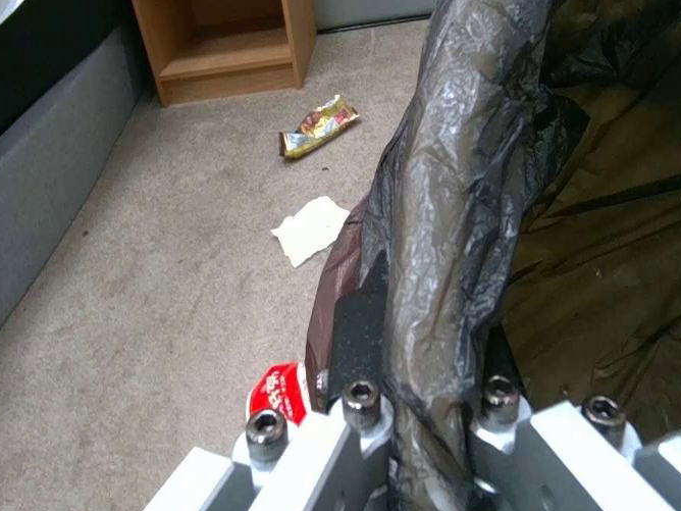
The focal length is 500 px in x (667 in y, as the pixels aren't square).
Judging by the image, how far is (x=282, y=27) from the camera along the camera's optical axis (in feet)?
4.255

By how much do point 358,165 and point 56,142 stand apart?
547 mm

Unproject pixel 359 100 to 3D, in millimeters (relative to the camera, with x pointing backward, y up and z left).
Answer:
(-1104, 258, -43)

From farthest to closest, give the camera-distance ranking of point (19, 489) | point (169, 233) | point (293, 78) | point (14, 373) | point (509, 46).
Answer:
1. point (293, 78)
2. point (169, 233)
3. point (14, 373)
4. point (19, 489)
5. point (509, 46)

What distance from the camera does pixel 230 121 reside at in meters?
1.121

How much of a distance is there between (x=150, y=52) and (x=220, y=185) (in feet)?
1.273

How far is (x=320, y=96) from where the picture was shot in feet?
3.725

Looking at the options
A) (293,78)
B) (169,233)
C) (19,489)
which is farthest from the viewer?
(293,78)

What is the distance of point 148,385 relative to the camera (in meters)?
0.684

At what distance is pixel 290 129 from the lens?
1.068 meters

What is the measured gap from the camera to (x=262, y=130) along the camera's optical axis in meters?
1.076

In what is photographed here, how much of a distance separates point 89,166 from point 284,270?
495 millimetres

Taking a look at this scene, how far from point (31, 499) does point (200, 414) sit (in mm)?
199

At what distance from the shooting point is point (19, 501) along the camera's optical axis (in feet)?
1.970

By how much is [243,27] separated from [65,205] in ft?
1.994

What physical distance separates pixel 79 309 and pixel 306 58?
0.693 meters

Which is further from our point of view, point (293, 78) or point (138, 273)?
point (293, 78)

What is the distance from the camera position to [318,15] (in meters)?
1.381

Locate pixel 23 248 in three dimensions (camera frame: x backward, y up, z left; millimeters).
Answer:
(-835, 9, 516)

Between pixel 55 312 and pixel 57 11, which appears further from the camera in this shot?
pixel 57 11

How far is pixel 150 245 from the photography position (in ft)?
2.879

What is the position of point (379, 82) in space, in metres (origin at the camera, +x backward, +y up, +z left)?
(-1.139, 0.299, -0.091)
